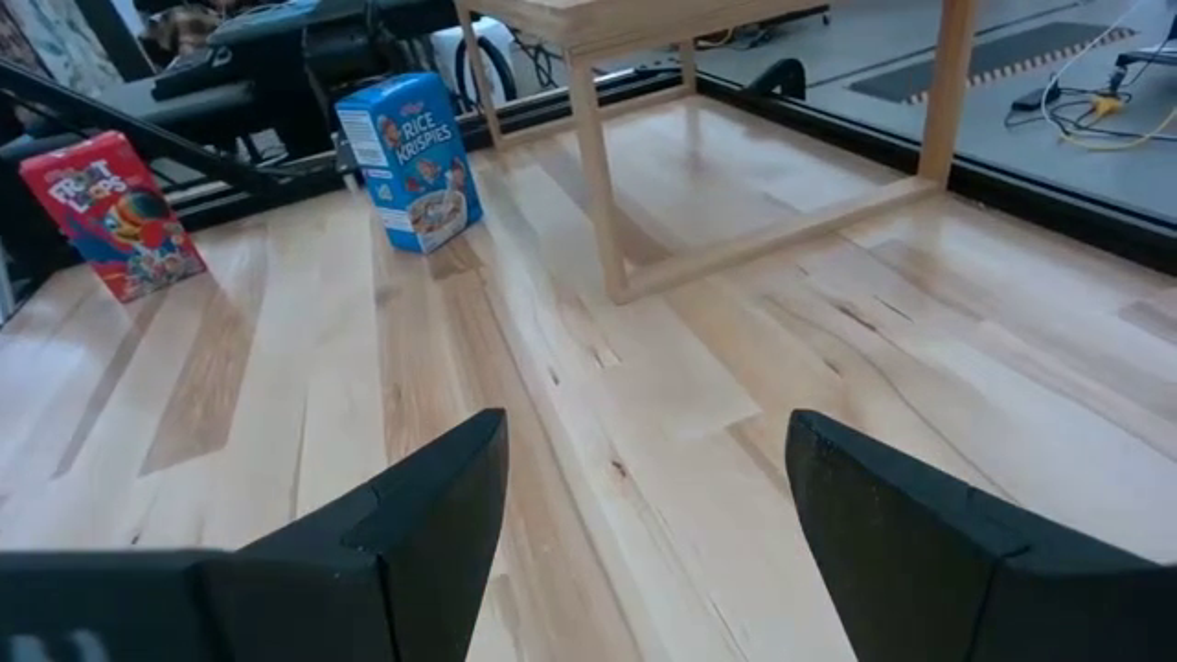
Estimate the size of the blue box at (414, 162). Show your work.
Physical span ≈ 12.7 cm
Opposite edges: (380, 83), (448, 237)
Span in pixels = sqrt((448 - 380)^2 + (237 - 83)^2) = 168 px
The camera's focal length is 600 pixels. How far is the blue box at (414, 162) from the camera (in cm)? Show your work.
Distance from the camera = focal length * physical span / span in pixels = 600 * 12.7 / 168 = 45.4 cm
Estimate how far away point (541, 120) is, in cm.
72.6
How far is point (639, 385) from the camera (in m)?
0.312
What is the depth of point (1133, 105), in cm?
270.3
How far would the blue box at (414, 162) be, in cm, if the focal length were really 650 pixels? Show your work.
Distance from the camera = focal length * physical span / span in pixels = 650 * 12.7 / 168 = 49.1 cm
